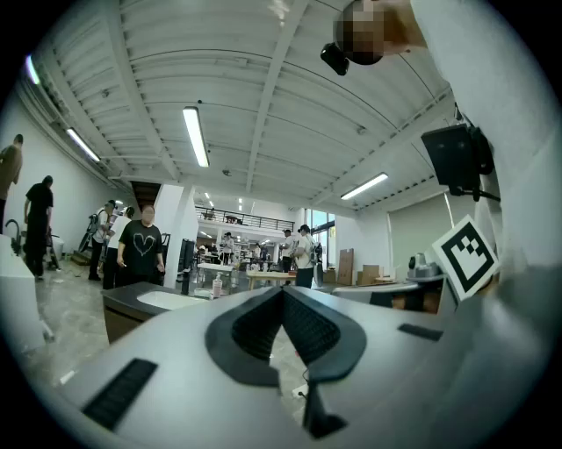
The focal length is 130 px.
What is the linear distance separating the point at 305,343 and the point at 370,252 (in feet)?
13.344

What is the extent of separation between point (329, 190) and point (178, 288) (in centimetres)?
391.9

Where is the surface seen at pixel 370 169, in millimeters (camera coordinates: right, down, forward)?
(1649, -1006, 2107)

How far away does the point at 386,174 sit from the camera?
5.751 ft

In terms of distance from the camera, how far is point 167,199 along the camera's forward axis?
2626 mm

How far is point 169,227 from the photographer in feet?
8.568

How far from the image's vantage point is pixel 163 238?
2.445 m

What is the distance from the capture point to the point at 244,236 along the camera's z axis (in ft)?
12.602

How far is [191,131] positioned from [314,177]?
225.2 centimetres

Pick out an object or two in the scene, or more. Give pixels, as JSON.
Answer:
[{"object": "counter", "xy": [144, 302]}]

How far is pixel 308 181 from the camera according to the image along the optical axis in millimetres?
2771

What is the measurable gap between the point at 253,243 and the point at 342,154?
3244 mm

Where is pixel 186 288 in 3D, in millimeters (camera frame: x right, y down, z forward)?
(-674, 467, 764)

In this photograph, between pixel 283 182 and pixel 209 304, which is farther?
pixel 283 182

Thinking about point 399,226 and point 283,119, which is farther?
point 399,226

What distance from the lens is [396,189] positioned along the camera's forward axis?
2574mm

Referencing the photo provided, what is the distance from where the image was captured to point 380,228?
3.103 meters
